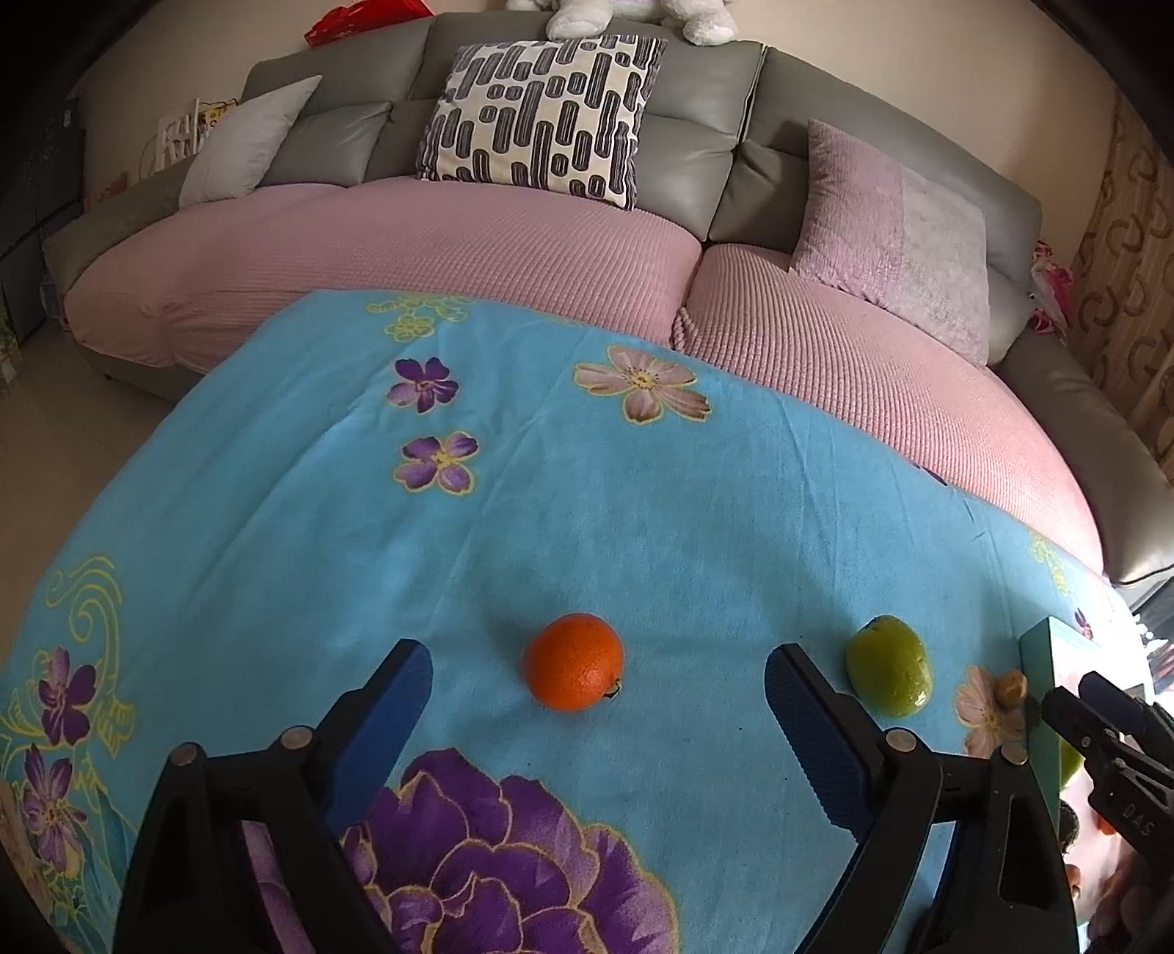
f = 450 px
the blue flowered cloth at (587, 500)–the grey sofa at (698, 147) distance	83 cm.
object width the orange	4 cm.
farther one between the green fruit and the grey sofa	The grey sofa.
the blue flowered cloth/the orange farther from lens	The blue flowered cloth.
